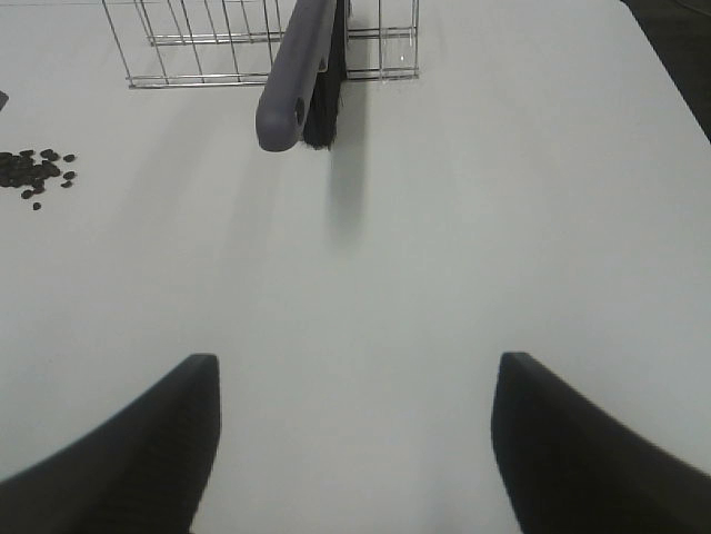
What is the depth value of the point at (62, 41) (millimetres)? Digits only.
627

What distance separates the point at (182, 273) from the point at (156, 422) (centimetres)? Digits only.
34.6

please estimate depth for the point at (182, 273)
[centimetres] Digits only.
41.9

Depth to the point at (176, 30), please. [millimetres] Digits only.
635

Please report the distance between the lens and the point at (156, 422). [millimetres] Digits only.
87

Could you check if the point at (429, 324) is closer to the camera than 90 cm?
yes

